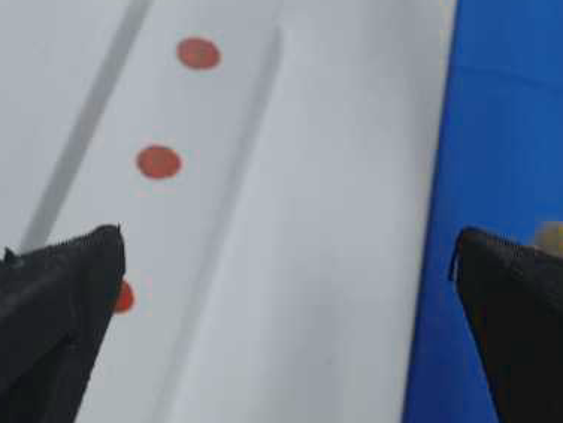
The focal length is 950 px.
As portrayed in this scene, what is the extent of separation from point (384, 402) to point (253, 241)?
0.084 m

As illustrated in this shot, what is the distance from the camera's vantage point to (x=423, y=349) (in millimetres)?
373

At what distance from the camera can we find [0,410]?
0.136 metres

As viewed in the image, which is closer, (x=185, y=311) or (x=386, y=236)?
(x=185, y=311)

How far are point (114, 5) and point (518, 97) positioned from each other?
200mm

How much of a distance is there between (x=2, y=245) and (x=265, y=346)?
10.9 centimetres

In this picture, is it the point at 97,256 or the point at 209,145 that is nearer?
the point at 97,256

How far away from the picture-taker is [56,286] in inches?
5.23

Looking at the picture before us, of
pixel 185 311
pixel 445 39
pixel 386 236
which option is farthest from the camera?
pixel 445 39

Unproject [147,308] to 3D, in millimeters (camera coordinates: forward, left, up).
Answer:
(341, 48, -35)

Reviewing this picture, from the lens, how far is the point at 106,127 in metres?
0.385

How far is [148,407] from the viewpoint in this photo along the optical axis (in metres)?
0.319

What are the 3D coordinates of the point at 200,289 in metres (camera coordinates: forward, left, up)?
(0.365, 0.031, -0.030)

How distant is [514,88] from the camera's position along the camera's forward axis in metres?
0.464

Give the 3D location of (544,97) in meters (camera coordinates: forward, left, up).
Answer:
(0.464, -0.128, 0.055)

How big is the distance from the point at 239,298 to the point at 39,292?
0.246 metres

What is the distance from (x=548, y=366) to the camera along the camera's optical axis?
121mm

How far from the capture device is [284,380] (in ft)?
1.160

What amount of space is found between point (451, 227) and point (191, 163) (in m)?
0.116

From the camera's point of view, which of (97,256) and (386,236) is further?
(386,236)

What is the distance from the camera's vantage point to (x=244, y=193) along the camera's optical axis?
40.1 cm

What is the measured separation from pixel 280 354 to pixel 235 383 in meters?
0.021

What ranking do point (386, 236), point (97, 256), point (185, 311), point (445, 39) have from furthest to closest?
1. point (445, 39)
2. point (386, 236)
3. point (185, 311)
4. point (97, 256)
